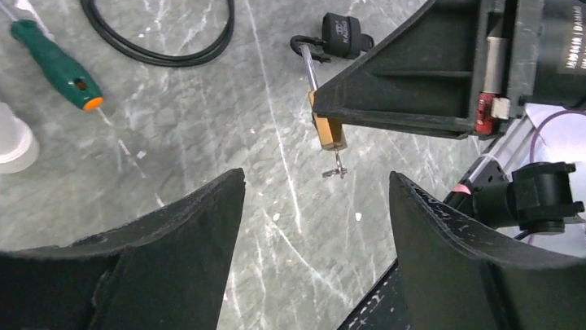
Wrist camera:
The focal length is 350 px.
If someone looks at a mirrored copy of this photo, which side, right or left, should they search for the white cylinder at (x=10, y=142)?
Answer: Right
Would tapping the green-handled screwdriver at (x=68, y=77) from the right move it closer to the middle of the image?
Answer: No
